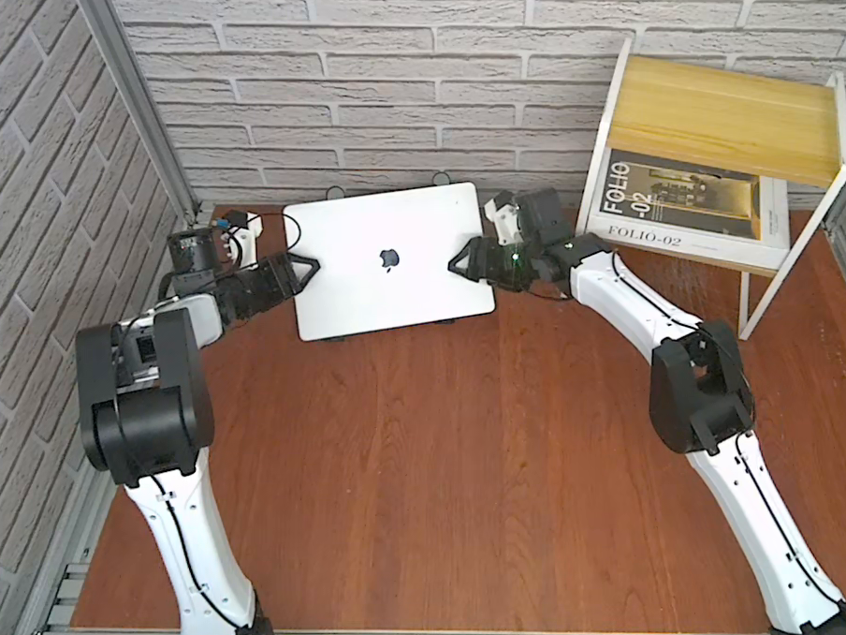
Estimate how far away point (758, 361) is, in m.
1.036
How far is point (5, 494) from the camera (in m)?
0.793
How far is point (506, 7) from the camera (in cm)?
97.0
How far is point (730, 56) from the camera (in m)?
1.031
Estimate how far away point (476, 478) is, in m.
0.915
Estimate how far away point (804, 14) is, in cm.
98.0
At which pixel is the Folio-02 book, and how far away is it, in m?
(643, 200), 0.966 m
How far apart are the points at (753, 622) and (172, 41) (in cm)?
111.0
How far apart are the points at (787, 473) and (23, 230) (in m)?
1.025
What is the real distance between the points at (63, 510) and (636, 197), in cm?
89.9
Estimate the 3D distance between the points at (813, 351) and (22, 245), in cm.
109.9
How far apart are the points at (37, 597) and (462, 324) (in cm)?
66.0
